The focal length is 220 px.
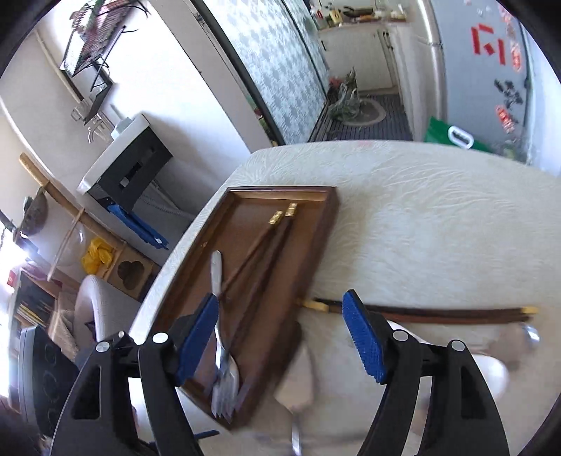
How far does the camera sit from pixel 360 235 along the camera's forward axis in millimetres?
223

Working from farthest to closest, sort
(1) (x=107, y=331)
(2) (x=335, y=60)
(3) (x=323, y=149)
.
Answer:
(2) (x=335, y=60) → (1) (x=107, y=331) → (3) (x=323, y=149)

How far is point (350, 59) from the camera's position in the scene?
1298 mm

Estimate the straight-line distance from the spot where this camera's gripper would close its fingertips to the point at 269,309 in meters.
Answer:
0.087

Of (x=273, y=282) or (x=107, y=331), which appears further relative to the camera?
(x=107, y=331)

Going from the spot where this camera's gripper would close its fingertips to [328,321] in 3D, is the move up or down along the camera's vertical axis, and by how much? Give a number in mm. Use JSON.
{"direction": "down", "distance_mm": 42}

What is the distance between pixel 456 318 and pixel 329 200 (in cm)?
18.1

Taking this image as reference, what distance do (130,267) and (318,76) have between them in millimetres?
1814

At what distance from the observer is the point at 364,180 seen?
26.5 centimetres

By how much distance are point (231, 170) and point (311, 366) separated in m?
0.766

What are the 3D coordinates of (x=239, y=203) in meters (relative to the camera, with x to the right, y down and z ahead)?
(-0.062, -0.051, 0.324)

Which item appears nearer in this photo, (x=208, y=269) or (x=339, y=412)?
(x=339, y=412)

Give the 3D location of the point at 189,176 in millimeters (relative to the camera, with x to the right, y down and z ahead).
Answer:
(-425, -284, 925)

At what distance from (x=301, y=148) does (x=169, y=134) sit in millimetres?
637

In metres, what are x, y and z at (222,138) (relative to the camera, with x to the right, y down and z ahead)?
(-0.198, -0.334, 0.663)

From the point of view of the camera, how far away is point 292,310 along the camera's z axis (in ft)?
0.609

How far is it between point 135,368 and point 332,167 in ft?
1.056

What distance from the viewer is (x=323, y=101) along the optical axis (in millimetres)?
1380

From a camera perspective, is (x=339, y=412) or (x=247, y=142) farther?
(x=247, y=142)

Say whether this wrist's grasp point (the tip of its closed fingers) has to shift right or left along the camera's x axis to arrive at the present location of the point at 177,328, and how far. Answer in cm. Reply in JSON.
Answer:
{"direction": "left", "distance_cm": 4.6}

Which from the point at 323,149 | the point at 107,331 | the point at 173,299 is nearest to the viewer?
the point at 173,299

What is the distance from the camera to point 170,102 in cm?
56.3

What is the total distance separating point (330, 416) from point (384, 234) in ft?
0.615

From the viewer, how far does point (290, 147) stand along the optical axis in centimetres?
38.3

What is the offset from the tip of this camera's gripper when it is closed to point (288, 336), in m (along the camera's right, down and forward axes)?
(0.007, 0.056, 0.056)

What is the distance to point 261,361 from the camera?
0.522 feet

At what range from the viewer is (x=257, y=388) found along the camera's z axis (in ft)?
0.499
